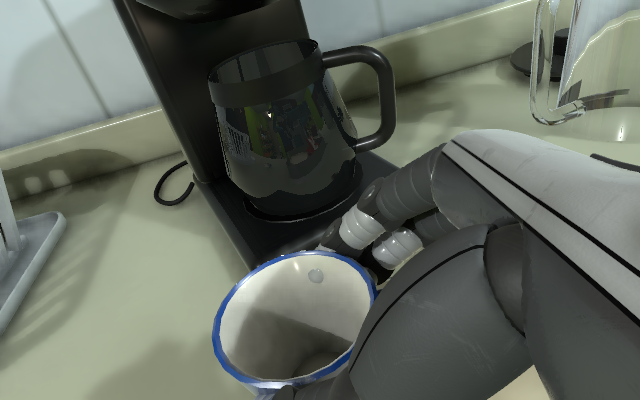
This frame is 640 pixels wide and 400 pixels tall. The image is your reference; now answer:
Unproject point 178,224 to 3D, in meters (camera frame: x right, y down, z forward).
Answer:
(-0.157, 0.027, 0.494)

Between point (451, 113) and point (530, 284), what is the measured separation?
1.662ft

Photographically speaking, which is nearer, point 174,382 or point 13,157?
point 174,382

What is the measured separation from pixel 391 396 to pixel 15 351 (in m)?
0.420

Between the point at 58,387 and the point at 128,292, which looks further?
the point at 128,292

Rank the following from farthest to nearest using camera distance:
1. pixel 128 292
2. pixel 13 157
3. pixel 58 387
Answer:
pixel 13 157, pixel 128 292, pixel 58 387

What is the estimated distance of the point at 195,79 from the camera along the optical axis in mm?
434

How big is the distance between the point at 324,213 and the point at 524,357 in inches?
12.41

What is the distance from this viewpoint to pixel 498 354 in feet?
0.260

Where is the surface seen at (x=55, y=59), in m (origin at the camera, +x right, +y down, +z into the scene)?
(-0.346, -0.184, 0.584)

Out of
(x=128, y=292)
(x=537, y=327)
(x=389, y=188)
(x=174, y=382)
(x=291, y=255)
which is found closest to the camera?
(x=537, y=327)

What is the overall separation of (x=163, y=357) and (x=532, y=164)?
324mm

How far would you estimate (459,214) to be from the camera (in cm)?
11.0

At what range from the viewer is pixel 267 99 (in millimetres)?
341

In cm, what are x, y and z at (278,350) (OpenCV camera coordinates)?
(-1.8, 6.5, 19.3)

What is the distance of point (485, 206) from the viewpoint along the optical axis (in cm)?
9.6

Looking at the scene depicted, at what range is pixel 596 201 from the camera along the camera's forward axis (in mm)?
69

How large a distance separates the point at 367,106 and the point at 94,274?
1.313 feet

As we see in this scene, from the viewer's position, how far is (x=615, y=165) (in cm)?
8.8

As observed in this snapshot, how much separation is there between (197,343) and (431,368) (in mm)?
295

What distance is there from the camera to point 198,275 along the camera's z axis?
1.351ft

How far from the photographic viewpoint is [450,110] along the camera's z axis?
1.818 feet

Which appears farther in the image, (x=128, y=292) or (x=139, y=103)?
(x=139, y=103)
